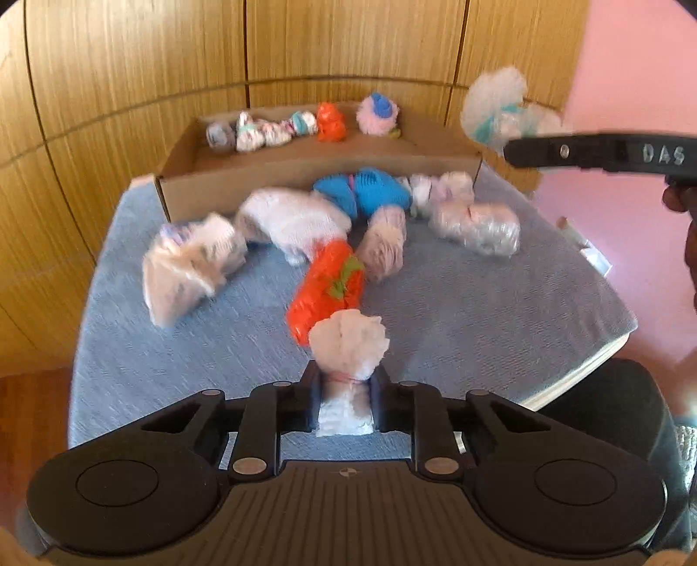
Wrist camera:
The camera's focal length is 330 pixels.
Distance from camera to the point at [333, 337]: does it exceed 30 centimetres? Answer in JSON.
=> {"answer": false}
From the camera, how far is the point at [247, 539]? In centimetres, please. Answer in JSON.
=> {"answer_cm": 4.0}
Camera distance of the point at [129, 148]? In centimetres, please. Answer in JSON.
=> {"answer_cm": 38.1}
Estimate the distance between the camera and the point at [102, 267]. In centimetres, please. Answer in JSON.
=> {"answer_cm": 23.9}
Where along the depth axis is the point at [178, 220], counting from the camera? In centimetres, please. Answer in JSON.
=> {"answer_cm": 27.2}
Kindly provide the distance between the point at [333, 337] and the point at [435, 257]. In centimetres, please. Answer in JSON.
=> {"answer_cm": 16.2}
